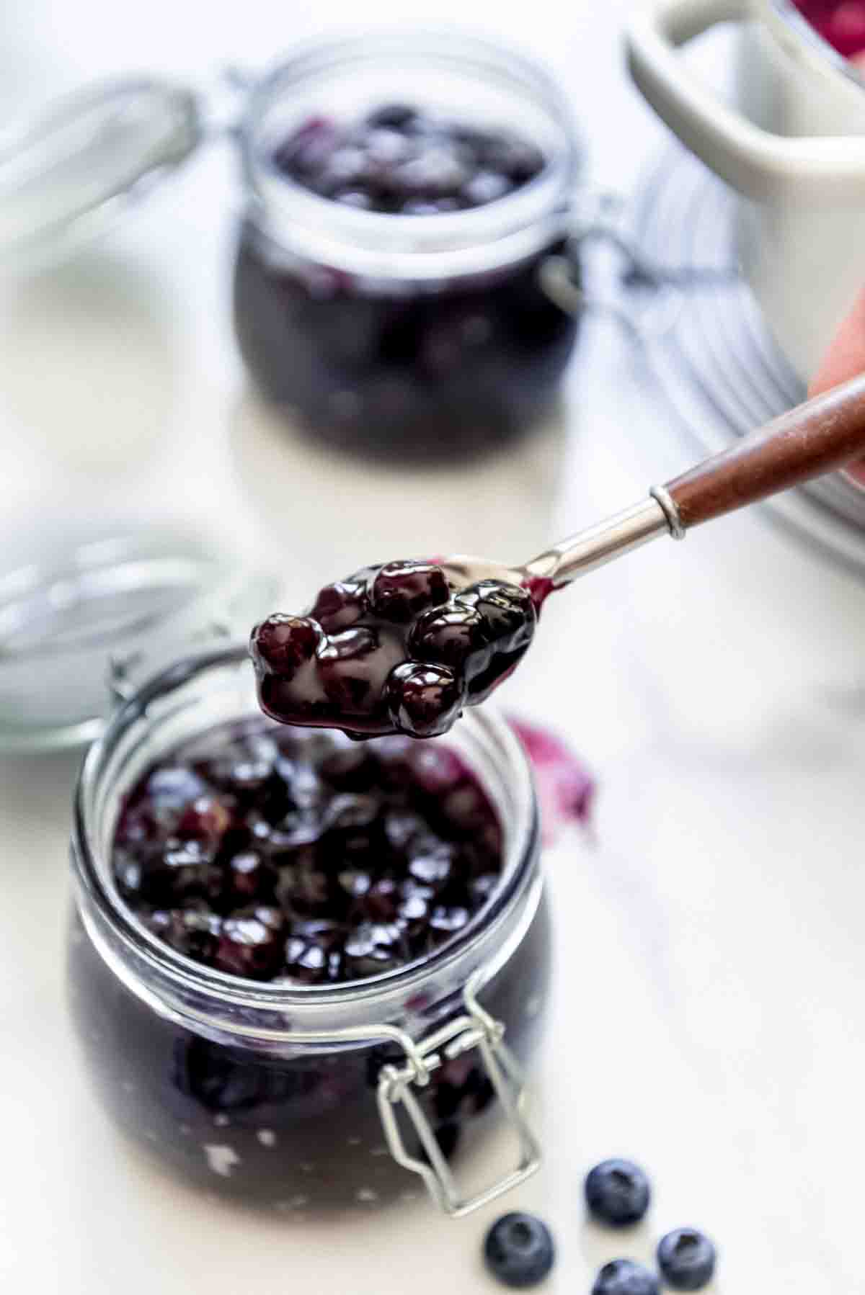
the blurred jar in background at (410, 245) - width = 0.11 m
the glass jar at (303, 1044) - width = 0.11 m
the metal clasp at (419, 1077) - width = 0.03 m
the glass jar rim at (266, 989) - width = 0.09 m
the metal clasp at (419, 1077) size along longest axis = 0.05 m
further back: the blurred jar in background at (410, 245) or the metal clasp at (419, 1077) = the blurred jar in background
